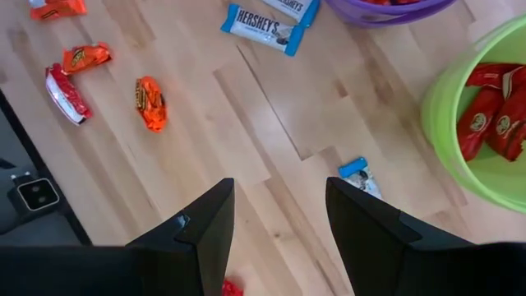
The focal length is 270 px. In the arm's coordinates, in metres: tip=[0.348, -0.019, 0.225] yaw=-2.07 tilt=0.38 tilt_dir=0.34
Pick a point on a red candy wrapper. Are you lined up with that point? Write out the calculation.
Red candy wrapper: at (66, 97)
Where the gripper would land: (323, 142)
Error right in the image ~ -0.351 m
Error up in the image ~ 0.059 m
Image right, in the arm's axes = (cos(yaw), sin(yaw)) = (cos(-2.07), sin(-2.07)) = (-0.479, -0.878)
Image up, in the arm's axes = (-sin(yaw), cos(yaw)) = (0.878, -0.479)
Move = error right * image right + error up * image up = -0.351 * (-0.479, -0.878) + 0.059 * (0.878, -0.479) = (0.220, 0.280) m
Goal = tip + move = (0.348, -0.019) + (0.220, 0.280) = (0.568, 0.261) m
Length of the move = sqrt(0.220**2 + 0.280**2) = 0.356 m
Lined up (within 0.02 m)? 0.356 >= 0.02, so no
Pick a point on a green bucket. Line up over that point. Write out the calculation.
Green bucket: at (491, 176)
Where the gripper would land: (323, 142)
Error right in the image ~ 0.160 m
Error up in the image ~ -0.024 m
Image right, in the arm's axes = (cos(yaw), sin(yaw)) = (cos(-2.07), sin(-2.07)) = (-0.479, -0.878)
Image up, in the arm's axes = (-sin(yaw), cos(yaw)) = (0.878, -0.479)
Move = error right * image right + error up * image up = 0.160 * (-0.479, -0.878) + (-0.024) * (0.878, -0.479) = (-0.098, -0.129) m
Goal = tip + move = (0.348, -0.019) + (-0.098, -0.129) = (0.250, -0.148) m
Length of the move = sqrt((-0.098)**2 + (-0.129)**2) = 0.162 m
Lined up before the move (within 0.02 m)? 0.162 >= 0.02, so no
